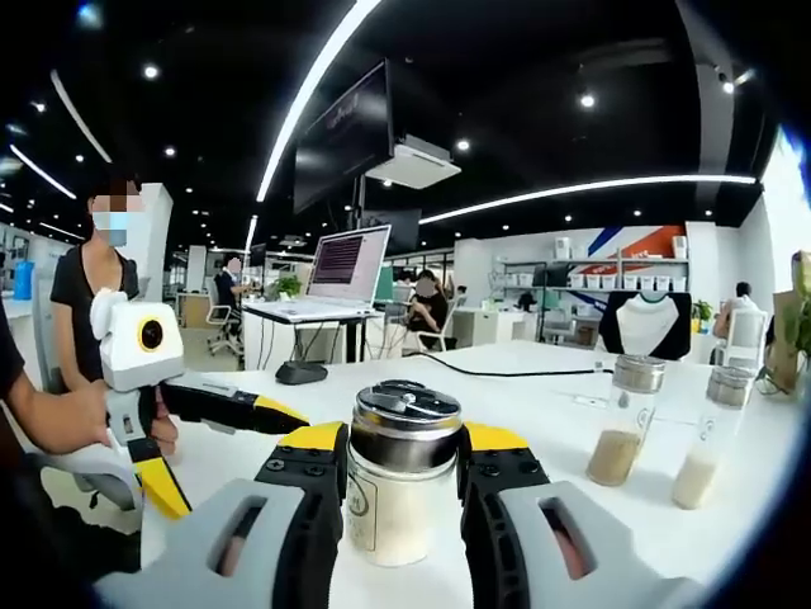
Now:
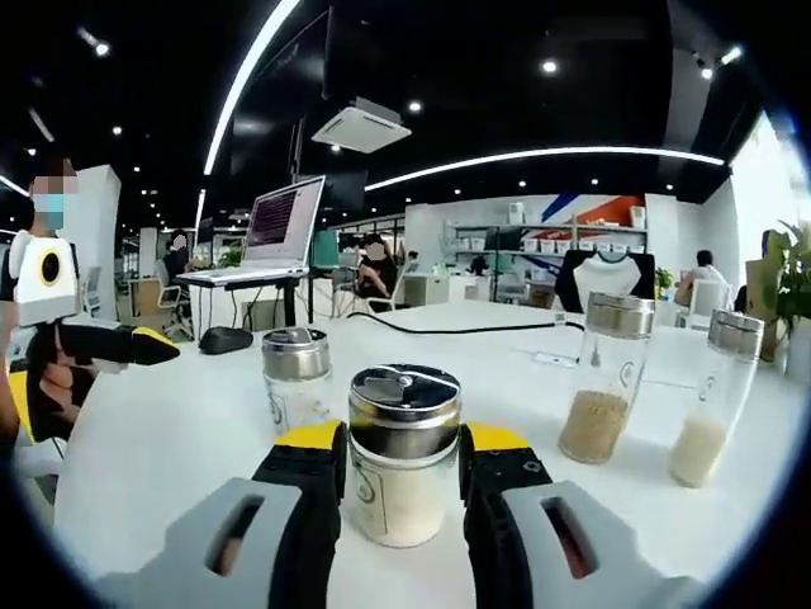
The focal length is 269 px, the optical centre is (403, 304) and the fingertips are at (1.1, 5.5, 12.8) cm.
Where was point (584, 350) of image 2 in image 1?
[612, 398]
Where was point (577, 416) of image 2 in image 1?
[601, 450]
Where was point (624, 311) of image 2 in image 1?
[641, 374]
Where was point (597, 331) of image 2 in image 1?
[621, 387]
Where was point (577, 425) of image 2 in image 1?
[600, 457]
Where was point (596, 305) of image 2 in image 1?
[621, 368]
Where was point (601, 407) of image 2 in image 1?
[620, 443]
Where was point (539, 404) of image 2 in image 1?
[572, 438]
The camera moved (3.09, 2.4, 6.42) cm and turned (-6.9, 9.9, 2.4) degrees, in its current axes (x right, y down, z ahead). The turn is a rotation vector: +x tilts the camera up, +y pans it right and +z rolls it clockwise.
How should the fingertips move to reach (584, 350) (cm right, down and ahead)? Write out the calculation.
Match in image 1: (612, 398)
Lens distortion: too large to triangulate
Estimated depth ≈ 15.6 cm
Right of the camera ≈ 12.8 cm
Down from the camera ≈ 3.3 cm
From the fingertips = (right, down, depth) - fingertips = (12.8, 3.3, 15.6) - (1.1, 5.5, 12.8) = (11.7, -2.2, 2.8) cm
Is that point where the fingertips would close? no
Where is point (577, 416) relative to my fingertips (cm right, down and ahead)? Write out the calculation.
Match in image 1: (601, 450)
Lens distortion: too large to triangulate
Estimated depth ≈ 15.1 cm
Right of the camera ≈ 12.6 cm
Down from the camera ≈ 8.1 cm
From the fingertips = (right, down, depth) - fingertips = (12.6, 8.1, 15.1) - (1.1, 5.5, 12.8) = (11.5, 2.6, 2.3) cm
Is that point where the fingertips would close? no
